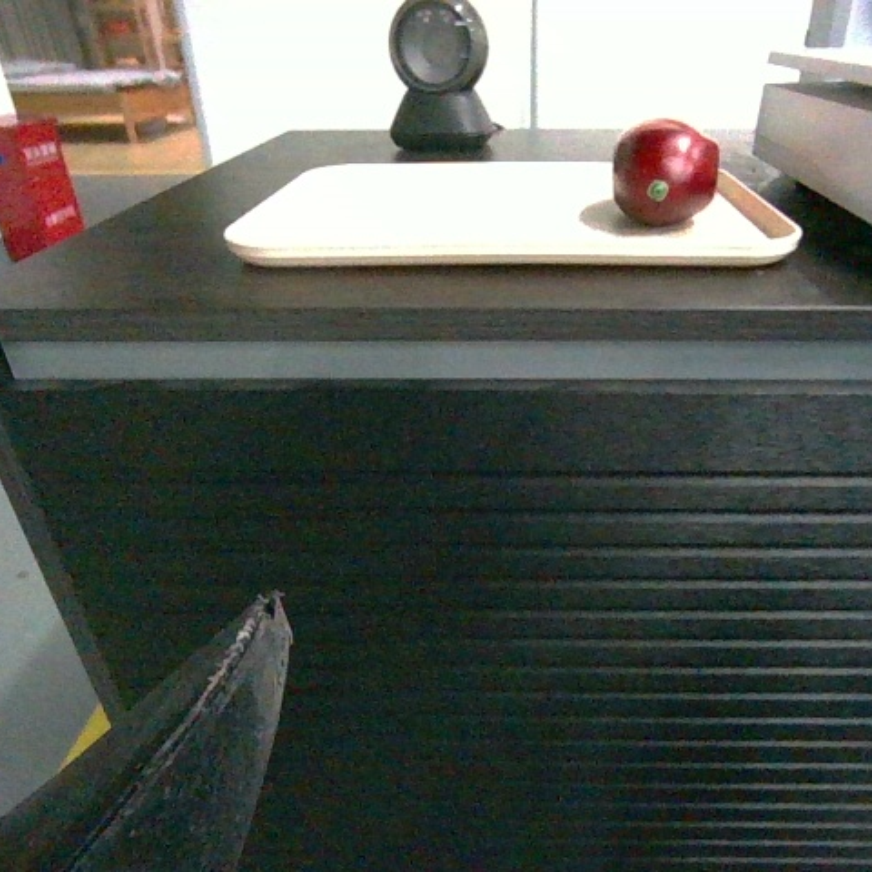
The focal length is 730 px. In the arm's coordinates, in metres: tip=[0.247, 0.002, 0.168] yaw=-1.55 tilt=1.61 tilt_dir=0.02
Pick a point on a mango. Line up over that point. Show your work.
Mango: at (663, 173)
Spot straight below the gripper: (565, 828)
Offset right in the image ≈ 0.074 m
Offset up in the image ≈ 0.350 m
Image right, in the arm's axes = (cos(yaw), sin(yaw)) = (cos(-1.55), sin(-1.55)) = (0.021, -1.000)
Image up, in the arm's axes = (-sin(yaw), cos(yaw)) = (1.000, 0.021)
Move = offset right × image right + offset up × image up = 0.074 × (0.021, -1.000) + 0.350 × (1.000, 0.021) = (0.352, -0.067) m
Target = tip + move = (0.247, 0.002) + (0.352, -0.067) = (0.599, -0.065) m
Distance to move = √(0.352² + (-0.067)²) = 0.358 m
Already lined up (within 0.02 m)? 0.358 ≥ 0.02, so no
